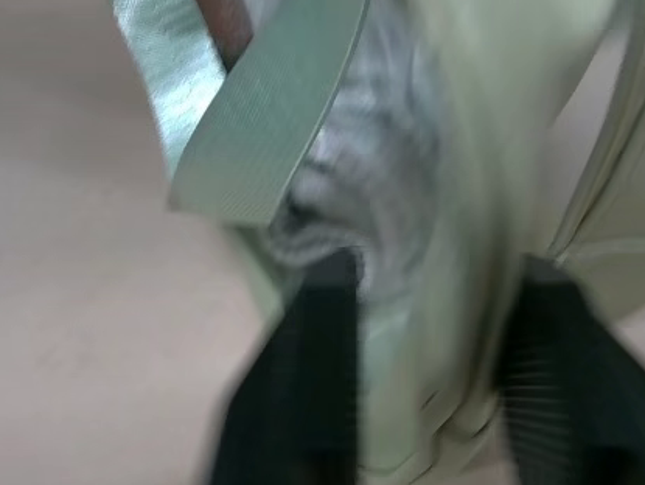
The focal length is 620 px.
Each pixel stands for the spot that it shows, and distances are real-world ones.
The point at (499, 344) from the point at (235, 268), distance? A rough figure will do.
Just about 13 centimetres.
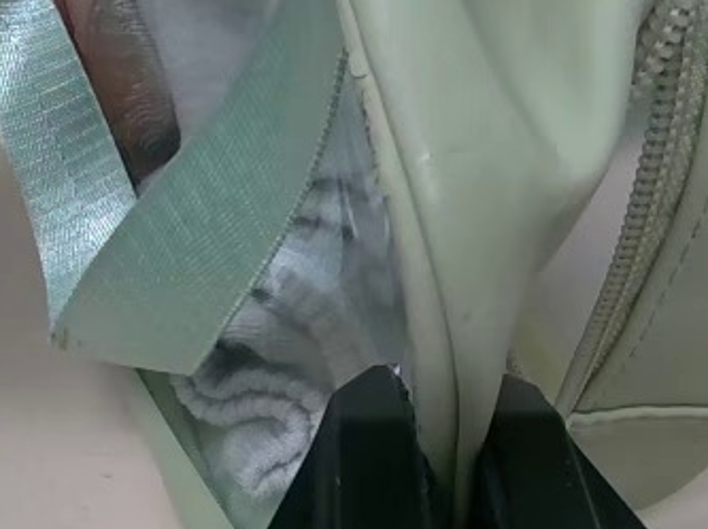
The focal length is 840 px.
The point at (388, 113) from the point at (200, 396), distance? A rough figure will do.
Just about 10 centimetres.
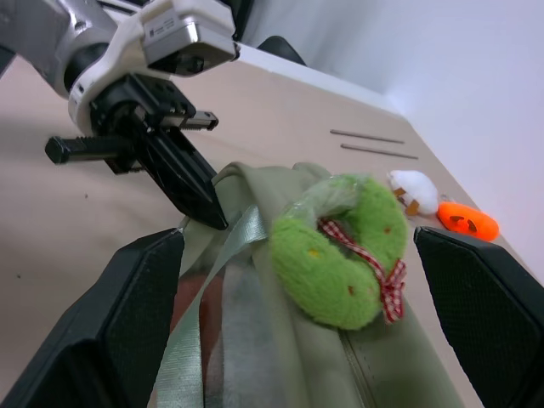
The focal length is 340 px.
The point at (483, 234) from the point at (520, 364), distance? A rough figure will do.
Just about 52 centimetres.
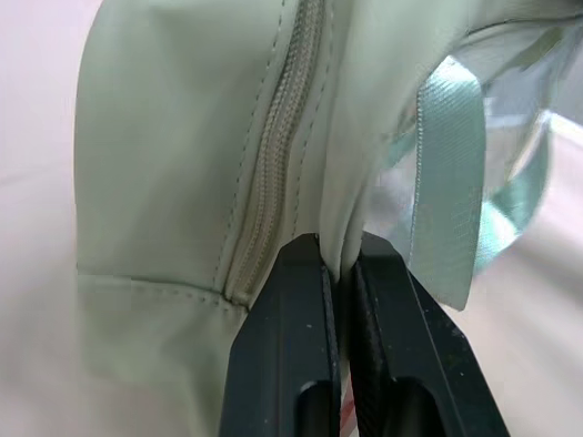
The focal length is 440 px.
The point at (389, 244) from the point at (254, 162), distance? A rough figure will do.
Just about 4 centimetres.
